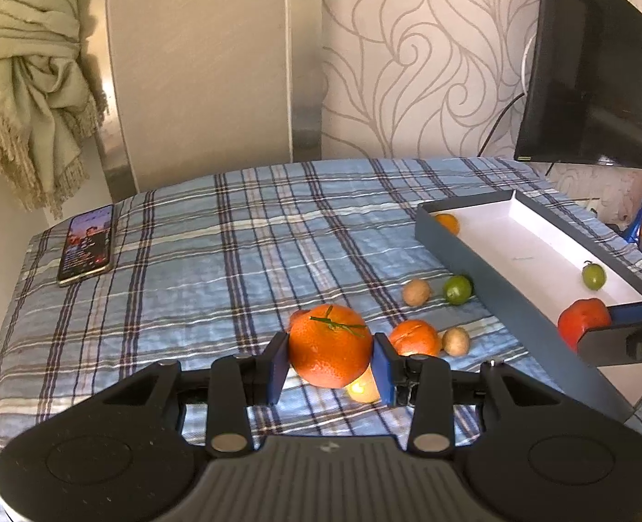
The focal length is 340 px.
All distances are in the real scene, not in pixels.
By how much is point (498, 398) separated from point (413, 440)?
2.7cm

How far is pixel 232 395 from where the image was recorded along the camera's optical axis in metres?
0.081

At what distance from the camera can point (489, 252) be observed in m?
0.357

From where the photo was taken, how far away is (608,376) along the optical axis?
0.685 ft

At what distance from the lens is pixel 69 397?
0.209m

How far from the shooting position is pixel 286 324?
0.931ft

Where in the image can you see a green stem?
[336,325]

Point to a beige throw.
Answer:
(25, 87)

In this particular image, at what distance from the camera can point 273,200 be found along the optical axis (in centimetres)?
44.6

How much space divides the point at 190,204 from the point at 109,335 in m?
0.219

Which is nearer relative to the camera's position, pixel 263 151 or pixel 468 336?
pixel 468 336

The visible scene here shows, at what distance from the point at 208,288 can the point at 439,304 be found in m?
0.218

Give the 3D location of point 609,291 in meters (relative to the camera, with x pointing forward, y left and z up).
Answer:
(0.287, -0.329, -0.035)

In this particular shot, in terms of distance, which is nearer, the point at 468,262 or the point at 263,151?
the point at 468,262

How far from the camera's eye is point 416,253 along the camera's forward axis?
36.3 centimetres

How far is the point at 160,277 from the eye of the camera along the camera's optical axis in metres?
0.330

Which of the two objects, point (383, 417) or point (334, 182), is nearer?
point (383, 417)

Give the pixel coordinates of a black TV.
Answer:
(594, 92)

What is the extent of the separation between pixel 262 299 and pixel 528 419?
0.268 metres

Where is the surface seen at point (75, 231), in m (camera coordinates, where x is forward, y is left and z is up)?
(0.392, 0.346, 0.041)

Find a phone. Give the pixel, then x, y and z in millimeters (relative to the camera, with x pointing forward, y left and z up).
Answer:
[85, 244], at (369, 305, 22)
